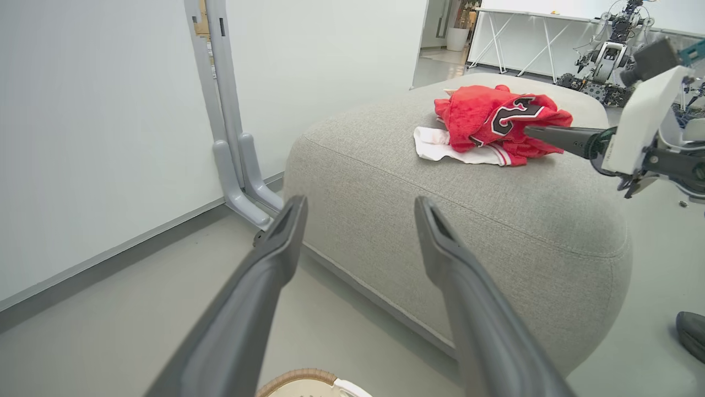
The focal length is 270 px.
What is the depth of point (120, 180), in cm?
51.2
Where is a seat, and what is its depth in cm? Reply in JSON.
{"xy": [468, 220], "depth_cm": 33.7}
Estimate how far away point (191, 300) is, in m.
0.545
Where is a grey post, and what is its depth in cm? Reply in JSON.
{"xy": [232, 138], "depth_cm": 67.7}
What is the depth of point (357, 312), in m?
0.557
